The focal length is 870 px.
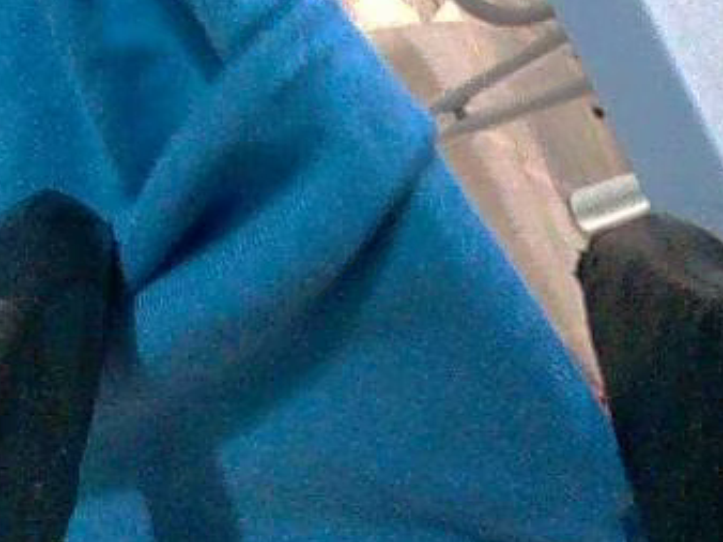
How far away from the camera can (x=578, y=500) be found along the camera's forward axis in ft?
0.318

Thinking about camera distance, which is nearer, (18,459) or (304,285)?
(18,459)

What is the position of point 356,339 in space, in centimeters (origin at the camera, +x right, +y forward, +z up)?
(-0.1, 9.8, -0.8)

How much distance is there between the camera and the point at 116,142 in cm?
9.9

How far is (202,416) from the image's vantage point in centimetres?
10.4

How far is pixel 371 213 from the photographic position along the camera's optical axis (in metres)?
0.089

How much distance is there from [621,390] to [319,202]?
3.6cm

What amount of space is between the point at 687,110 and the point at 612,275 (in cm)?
33.2

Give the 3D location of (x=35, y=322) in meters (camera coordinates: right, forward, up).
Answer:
(-0.028, 0.072, -0.005)

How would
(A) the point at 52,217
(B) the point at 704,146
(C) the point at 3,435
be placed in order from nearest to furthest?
1. (C) the point at 3,435
2. (A) the point at 52,217
3. (B) the point at 704,146

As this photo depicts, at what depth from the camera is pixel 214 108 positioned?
0.291 feet

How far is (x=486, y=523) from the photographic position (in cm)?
10.2

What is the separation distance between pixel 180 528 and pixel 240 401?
0.85 inches

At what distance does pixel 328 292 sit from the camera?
96 millimetres

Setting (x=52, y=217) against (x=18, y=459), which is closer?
(x=18, y=459)

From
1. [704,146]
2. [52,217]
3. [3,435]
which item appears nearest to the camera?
[3,435]

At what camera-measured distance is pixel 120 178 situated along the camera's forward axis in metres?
0.100

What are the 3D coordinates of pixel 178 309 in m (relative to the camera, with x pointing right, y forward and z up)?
(-0.020, 0.095, -0.004)

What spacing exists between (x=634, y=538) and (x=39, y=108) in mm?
83

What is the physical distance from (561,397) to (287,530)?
40mm

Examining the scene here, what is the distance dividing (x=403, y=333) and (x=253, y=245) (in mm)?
19

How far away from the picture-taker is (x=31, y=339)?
0.071m

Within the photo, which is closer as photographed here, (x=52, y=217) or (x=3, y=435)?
(x=3, y=435)
